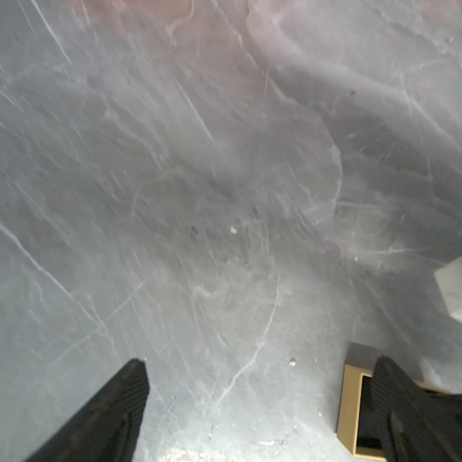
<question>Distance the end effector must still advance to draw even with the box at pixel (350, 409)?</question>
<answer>0.059 metres</answer>
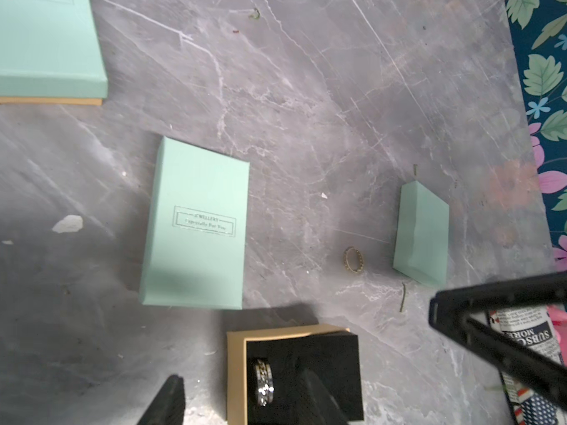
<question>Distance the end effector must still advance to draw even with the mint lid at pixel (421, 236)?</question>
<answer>0.157 metres</answer>
